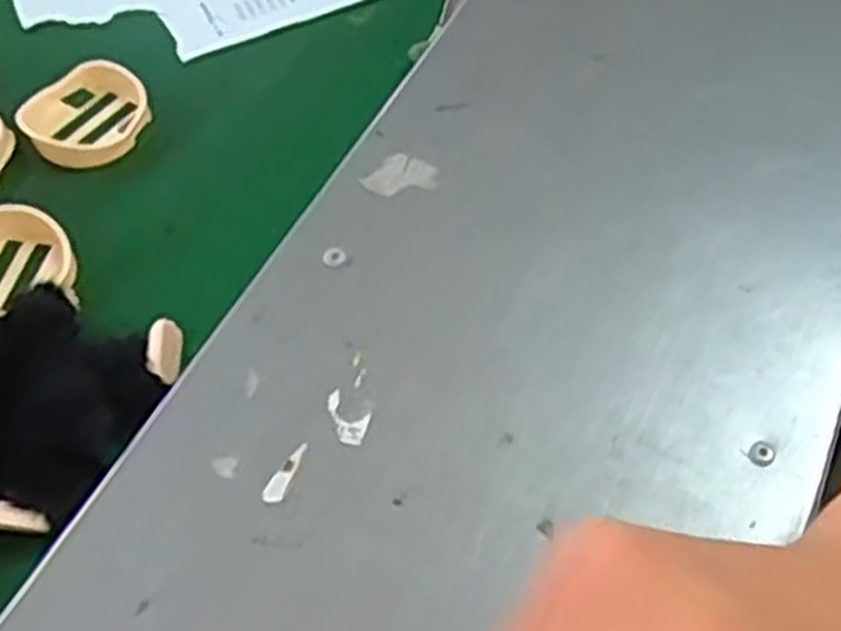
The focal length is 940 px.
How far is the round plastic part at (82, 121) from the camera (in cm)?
46.5
